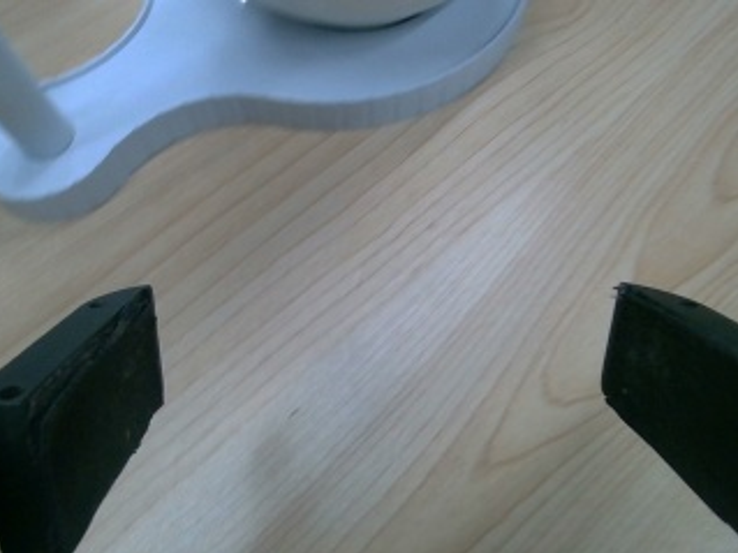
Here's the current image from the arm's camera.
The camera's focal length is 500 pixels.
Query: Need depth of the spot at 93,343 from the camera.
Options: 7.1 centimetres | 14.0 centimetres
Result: 7.1 centimetres
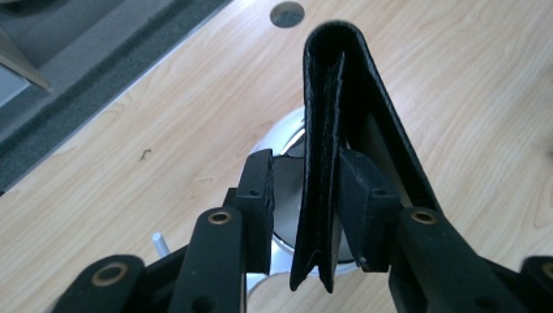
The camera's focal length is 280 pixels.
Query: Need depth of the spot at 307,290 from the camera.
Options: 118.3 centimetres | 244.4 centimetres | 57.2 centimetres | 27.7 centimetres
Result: 27.7 centimetres
